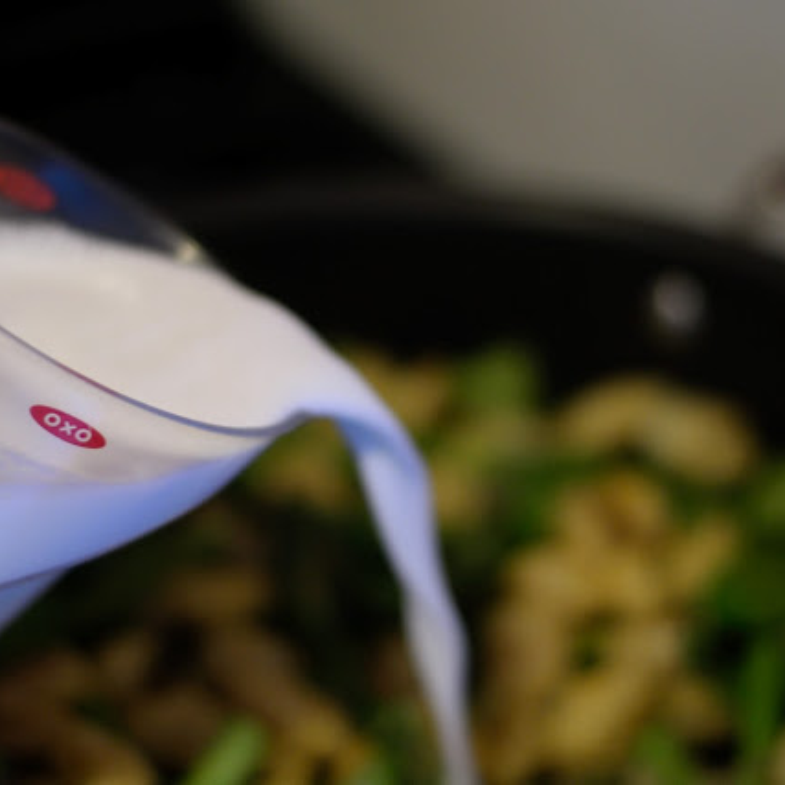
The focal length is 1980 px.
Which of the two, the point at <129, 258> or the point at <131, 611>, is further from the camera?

point at <131, 611>

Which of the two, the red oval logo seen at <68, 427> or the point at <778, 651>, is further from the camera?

point at <778, 651>

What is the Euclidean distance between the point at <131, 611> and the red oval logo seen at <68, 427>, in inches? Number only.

6.4

